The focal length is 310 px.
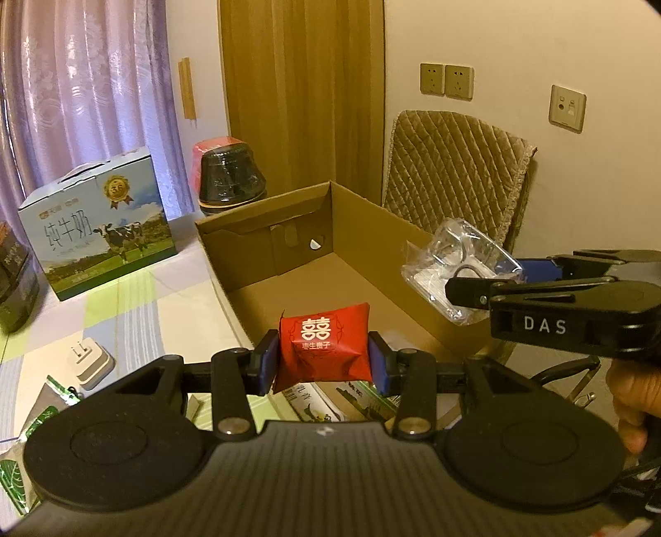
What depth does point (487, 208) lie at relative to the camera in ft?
2.105

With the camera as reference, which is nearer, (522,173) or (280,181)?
(522,173)

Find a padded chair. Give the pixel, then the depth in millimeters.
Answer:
(455, 174), 697 millimeters

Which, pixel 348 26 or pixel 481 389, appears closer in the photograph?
pixel 481 389

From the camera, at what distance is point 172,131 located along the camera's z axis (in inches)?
46.71

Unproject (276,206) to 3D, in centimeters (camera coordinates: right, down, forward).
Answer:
(-6.7, -7.8, 41.5)

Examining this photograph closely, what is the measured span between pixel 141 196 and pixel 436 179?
2.225 ft

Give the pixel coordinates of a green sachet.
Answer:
(37,417)

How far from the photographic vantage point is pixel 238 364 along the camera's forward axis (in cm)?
10.0

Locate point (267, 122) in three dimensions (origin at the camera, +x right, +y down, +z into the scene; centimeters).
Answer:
(-13.9, -34.1, 68.4)

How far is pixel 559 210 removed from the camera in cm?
54.8

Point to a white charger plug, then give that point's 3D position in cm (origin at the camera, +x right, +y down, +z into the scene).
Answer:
[89, 359], at (-30.5, 12.6, 30.0)

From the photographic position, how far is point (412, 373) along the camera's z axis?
0.085 meters

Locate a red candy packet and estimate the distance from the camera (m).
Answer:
(324, 346), 0.134 m

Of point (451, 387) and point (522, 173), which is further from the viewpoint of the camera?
point (522, 173)

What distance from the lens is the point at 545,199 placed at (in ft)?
1.873

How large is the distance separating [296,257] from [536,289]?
389 millimetres

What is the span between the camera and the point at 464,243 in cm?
20.9

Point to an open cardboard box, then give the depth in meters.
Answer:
(289,248), 0.463 meters

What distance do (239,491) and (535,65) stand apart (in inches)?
30.66

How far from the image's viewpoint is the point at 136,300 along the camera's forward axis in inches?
17.17

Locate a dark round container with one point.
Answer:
(229, 178)

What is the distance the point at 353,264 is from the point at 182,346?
0.280 m
